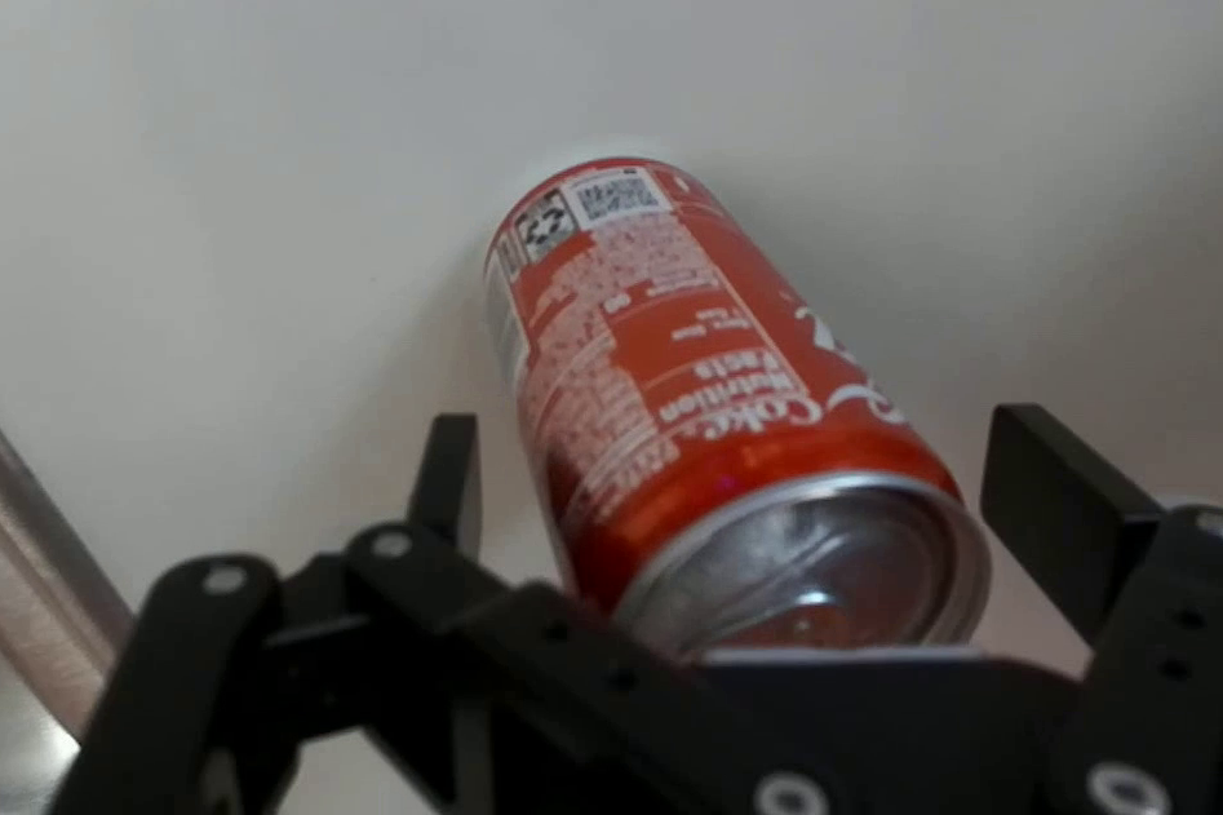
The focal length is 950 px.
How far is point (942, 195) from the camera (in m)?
0.215
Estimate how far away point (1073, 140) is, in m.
0.214
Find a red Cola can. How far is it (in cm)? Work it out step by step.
Location: (701, 364)
Endpoints: (565, 573), (836, 340)
Span in pixels = √((836 - 565)² + (573 - 340)²) = 357 px
Actual span ≈ 5.3 cm
Distance = focal length × actual span / span in pixels = 950 × 5.3 / 357 = 14.1 cm
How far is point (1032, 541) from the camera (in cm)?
14.6
